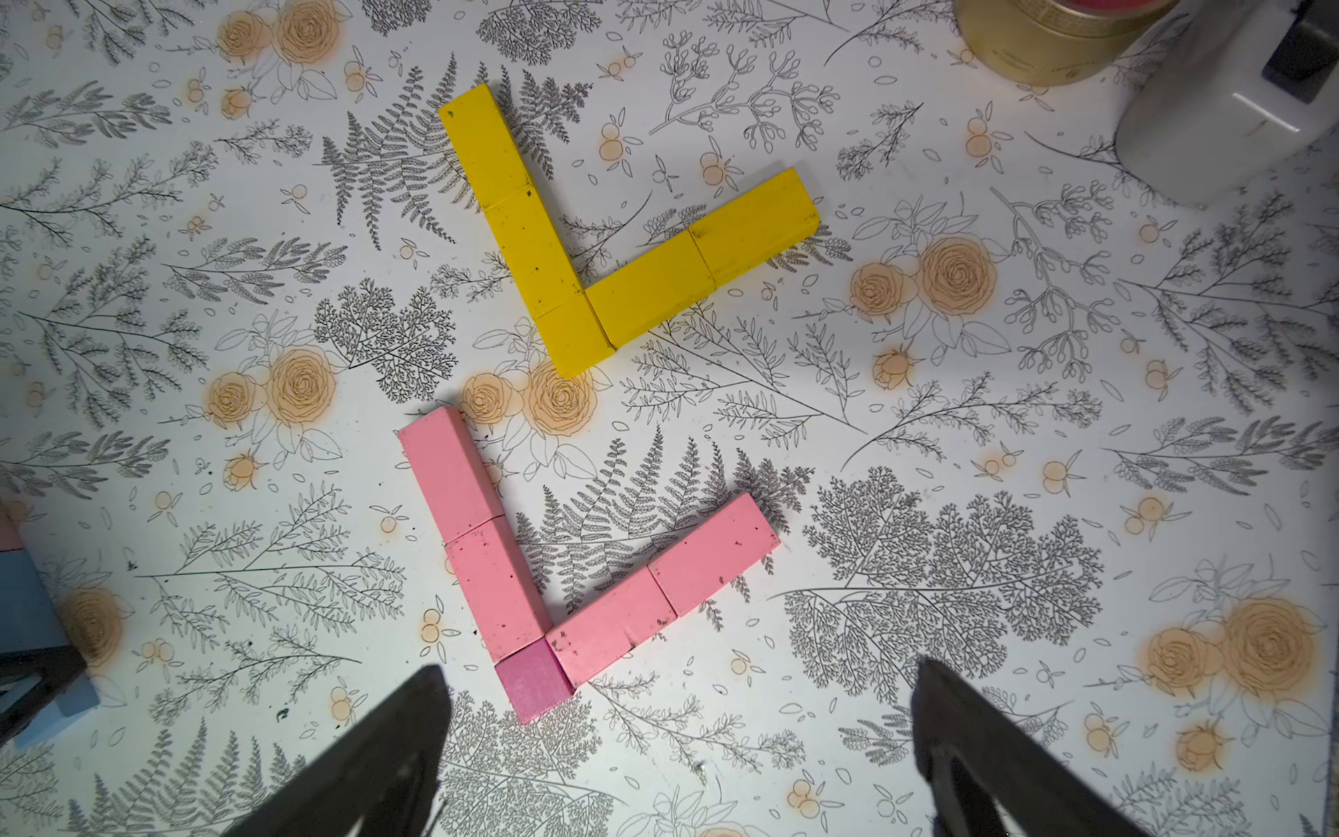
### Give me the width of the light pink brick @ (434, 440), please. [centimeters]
3.3 cm

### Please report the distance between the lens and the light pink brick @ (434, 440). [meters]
0.244 m

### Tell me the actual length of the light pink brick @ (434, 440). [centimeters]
6.0 cm

